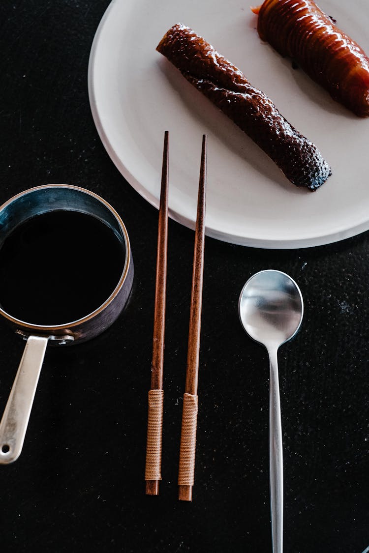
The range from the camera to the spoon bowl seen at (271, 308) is 48.5 cm.
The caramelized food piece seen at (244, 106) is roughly 2.6 cm across.
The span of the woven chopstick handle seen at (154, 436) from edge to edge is 0.8 cm.
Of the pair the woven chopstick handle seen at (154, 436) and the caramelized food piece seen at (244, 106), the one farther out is the caramelized food piece.
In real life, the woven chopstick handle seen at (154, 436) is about 5.3 cm long.
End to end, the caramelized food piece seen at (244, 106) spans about 14.6 cm.
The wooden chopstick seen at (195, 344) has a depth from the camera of 45.9 cm.
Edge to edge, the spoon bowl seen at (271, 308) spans 4.1 cm.
